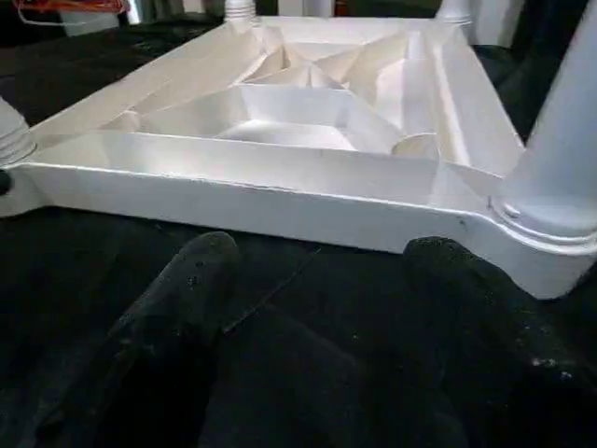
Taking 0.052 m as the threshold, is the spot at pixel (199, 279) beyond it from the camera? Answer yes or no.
Yes.
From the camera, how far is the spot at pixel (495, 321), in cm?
I'd say 6.7 cm.
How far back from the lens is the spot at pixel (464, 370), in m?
Roughly 0.073 m from the viewpoint.
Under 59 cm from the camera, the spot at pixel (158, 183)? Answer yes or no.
Yes.
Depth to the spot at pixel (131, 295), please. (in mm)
I'd say 217 mm.
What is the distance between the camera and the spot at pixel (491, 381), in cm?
Maybe 6.6 cm.
